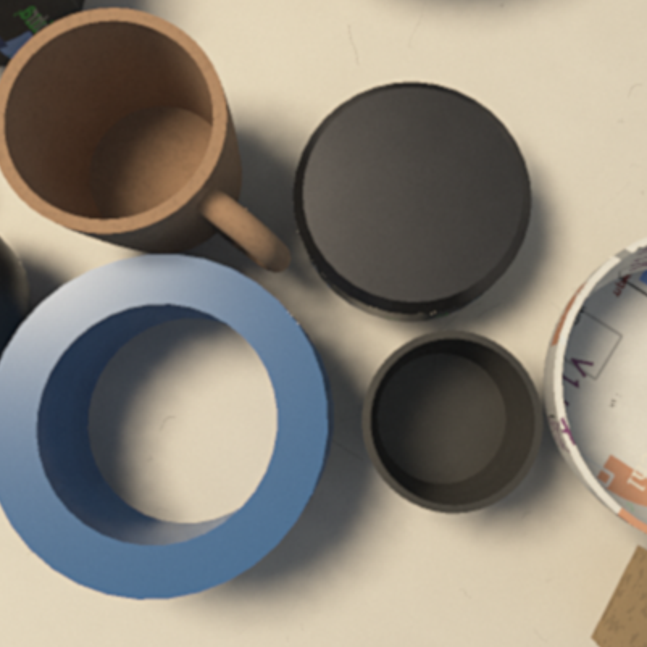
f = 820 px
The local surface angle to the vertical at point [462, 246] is 90 degrees.
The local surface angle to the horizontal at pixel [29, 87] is 88 degrees.
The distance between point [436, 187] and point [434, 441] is 9.4 cm.
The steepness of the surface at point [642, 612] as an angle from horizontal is 90 degrees.
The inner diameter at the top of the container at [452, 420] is 5.4 cm.
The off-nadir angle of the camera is 6 degrees.
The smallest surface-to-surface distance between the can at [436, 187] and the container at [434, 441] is 0.7 cm.
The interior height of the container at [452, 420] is 4.1 cm.
